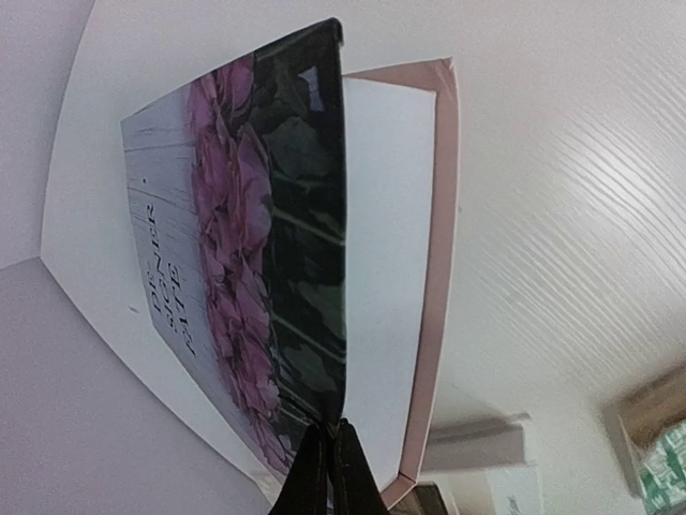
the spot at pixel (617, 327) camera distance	16.9 cm
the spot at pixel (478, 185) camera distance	18.2 cm
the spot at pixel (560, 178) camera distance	16.4 cm
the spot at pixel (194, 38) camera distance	21.7 cm
